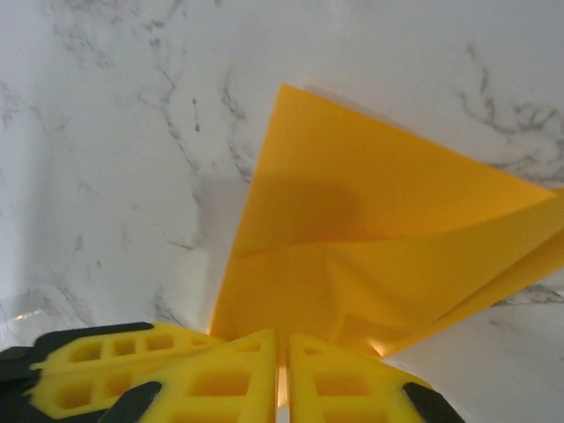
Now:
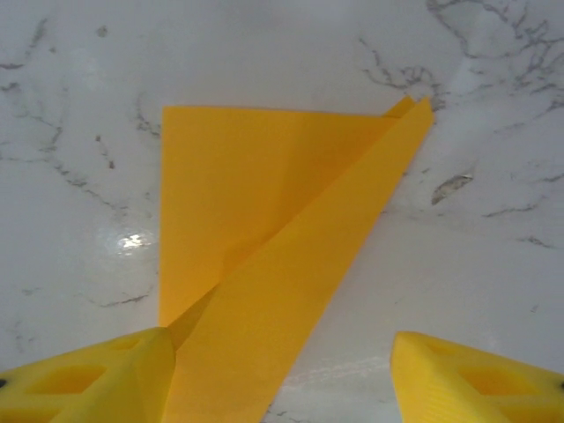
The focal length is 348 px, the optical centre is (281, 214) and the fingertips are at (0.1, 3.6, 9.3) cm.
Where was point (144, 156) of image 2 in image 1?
[219, 128]
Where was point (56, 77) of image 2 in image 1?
[181, 39]
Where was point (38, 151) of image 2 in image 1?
[158, 99]
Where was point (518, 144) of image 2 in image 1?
out of view
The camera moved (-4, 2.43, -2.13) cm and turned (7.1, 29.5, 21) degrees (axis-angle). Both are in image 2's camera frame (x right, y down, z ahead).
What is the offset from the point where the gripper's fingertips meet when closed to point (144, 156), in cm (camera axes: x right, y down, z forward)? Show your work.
In image 1: (219, 128)
Lens distortion: small
Corrected for the turn = (219, 128) rotated by (-7.1, -29.5, -21) degrees = (-28, 229)
Disparity in x = -28 - 144 = -172 px
Pixels from centre = -28 - 281 = -309 px
Depth = (focal length * move right - pixels from centre * move ahead) / disparity = (348 * (-4) - (-309) * (-2.13)) / (-172) = (-1392 - 658.17) / (-172) = -2050.17 / (-172) = 11.9 cm
Right of the camera = (x - centre x) * depth / focal length = (144 - 281) * 11.9 / 348 = -4.7 cm
Down from the camera = (y - centre y) * depth / focal length = (156 - 214) * 11.9 / 348 = -2.0 cm
From the fingertips = (right, down, depth) - fingertips = (-4.7, -2.0, 11.9) - (0.1, 3.6, 9.3) = (-4.8, -5.6, 2.6) cm
Between the fingers? no
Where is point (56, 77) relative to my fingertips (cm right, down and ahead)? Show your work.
In image 1: (181, 39)
Lens distortion: small
Corrected for the turn = (181, 39) rotated by (-7.1, -29.5, -21) degrees = (-136, 133)
Disparity in x = -136 - 56 = -192 px
Pixels from centre = -136 - 281 = -417 px
Depth = (focal length * move right - pixels from centre * move ahead) / disparity = (348 * (-4) - (-417) * (-2.13)) / (-192) = (-1392 - 888.21) / (-192) = -2280.21 / (-192) = 11.9 cm
Right of the camera: about -7.8 cm
Down from the camera: about -4.8 cm
From the fingertips = (right, down, depth) - fingertips = (-7.8, -4.8, 11.9) - (0.1, 3.6, 9.3) = (-7.9, -8.4, 2.6) cm
Between the fingers? no
